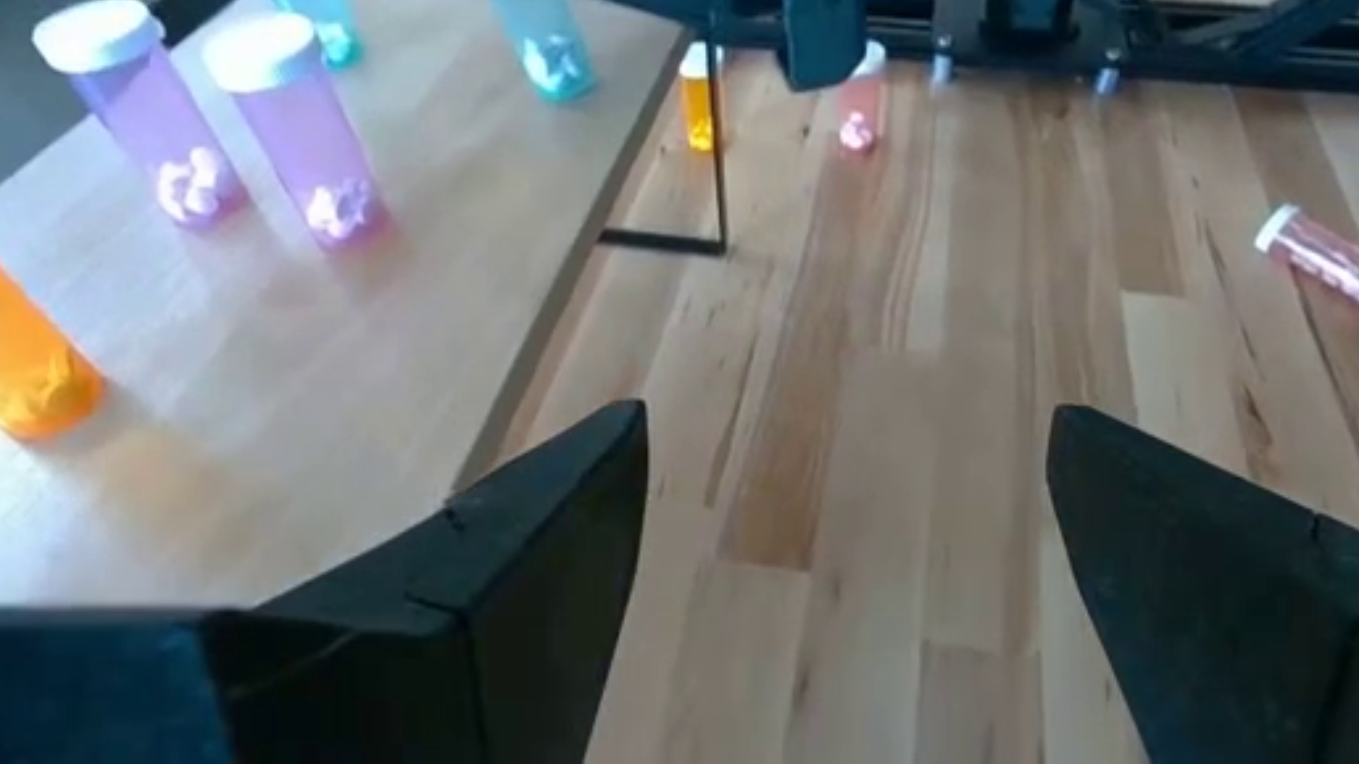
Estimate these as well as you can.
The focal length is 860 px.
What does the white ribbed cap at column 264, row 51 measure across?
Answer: 2.7cm
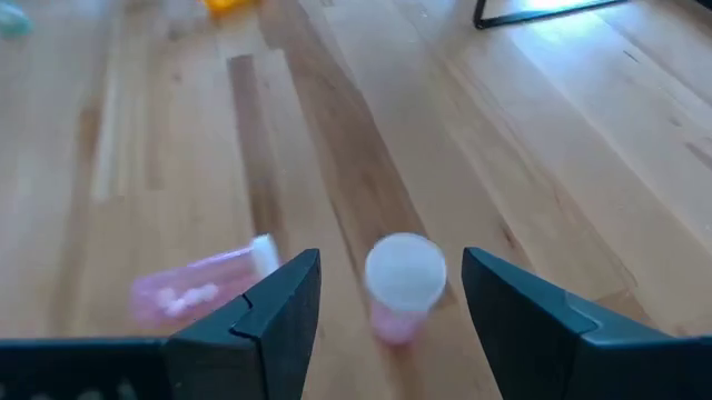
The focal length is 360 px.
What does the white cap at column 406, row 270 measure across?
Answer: 2.7cm
